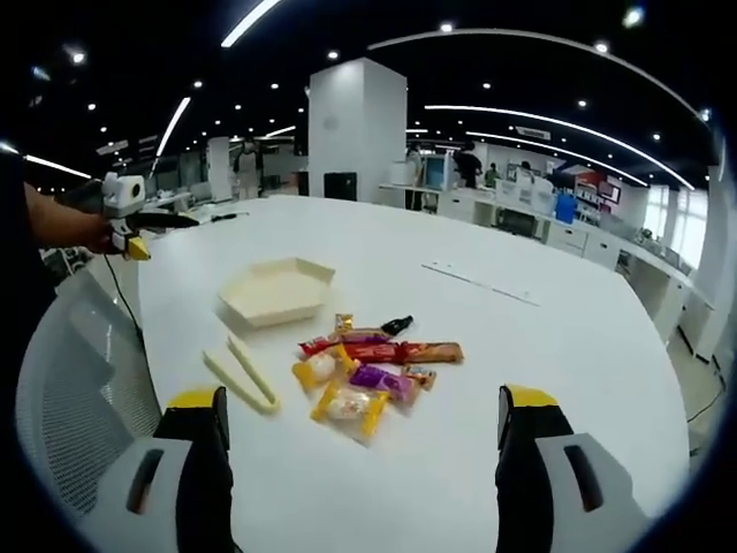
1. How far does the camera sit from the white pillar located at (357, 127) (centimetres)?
I'd estimate 256.6 cm.
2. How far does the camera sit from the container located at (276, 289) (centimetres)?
I'd estimate 44.5 cm.
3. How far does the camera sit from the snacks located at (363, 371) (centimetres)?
I'd estimate 25.6 cm.
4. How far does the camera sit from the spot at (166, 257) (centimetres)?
I'd estimate 62.1 cm.
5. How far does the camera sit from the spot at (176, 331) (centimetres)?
I'd estimate 31.7 cm.
